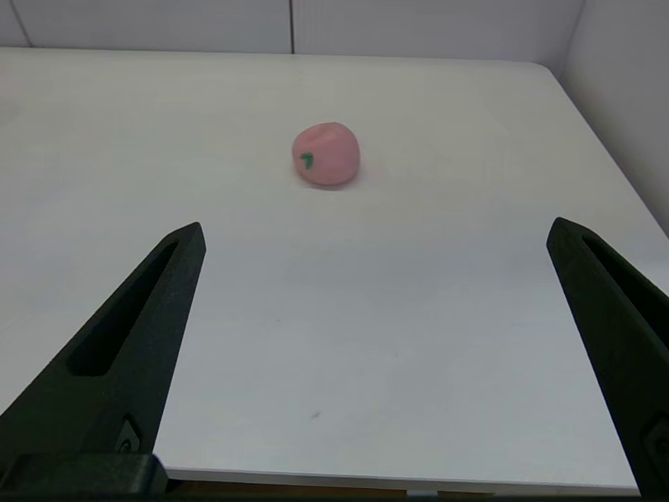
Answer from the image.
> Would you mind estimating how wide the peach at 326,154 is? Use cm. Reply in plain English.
Edge to edge, the peach at 326,154 spans 6 cm.
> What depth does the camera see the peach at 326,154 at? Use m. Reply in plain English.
The camera is separated from the peach at 326,154 by 0.41 m.
